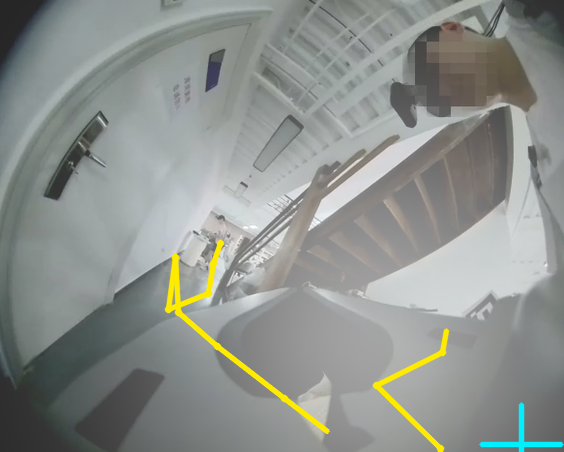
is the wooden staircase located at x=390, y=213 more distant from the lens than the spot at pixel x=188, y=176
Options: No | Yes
No
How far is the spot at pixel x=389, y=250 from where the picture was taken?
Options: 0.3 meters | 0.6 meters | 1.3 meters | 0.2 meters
1.3 meters
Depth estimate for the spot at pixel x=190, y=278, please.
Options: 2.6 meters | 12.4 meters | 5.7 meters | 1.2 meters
2.6 meters
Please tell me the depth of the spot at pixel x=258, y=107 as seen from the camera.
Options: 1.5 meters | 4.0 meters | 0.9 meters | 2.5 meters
1.5 meters
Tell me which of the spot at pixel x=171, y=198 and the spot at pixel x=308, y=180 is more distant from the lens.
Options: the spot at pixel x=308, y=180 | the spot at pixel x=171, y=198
the spot at pixel x=308, y=180
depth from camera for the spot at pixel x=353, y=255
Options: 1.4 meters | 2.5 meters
1.4 meters
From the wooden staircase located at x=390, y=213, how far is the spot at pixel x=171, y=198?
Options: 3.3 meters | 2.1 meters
2.1 meters
